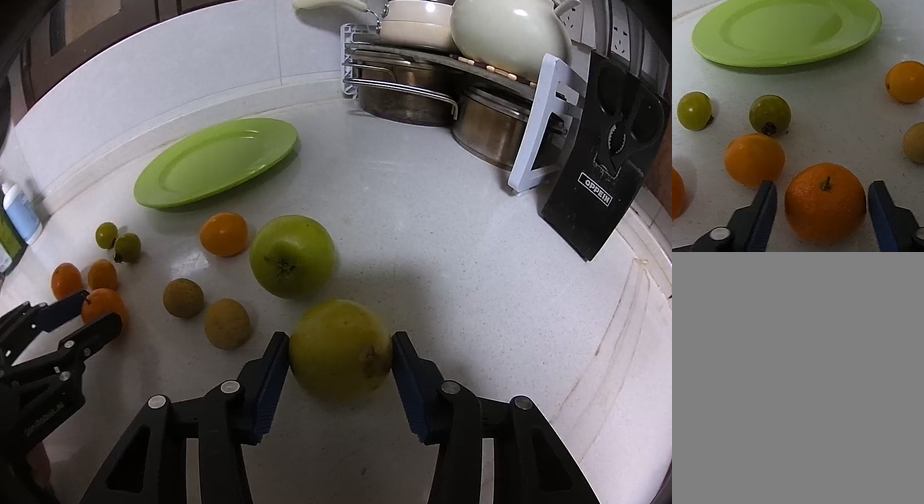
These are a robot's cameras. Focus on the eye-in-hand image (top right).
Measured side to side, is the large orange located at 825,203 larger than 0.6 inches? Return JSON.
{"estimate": true}
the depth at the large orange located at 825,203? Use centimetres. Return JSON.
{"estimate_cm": 10.4}
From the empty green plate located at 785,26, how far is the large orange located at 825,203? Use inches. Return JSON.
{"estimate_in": 9.1}
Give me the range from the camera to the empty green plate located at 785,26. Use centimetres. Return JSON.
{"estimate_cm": 27.5}
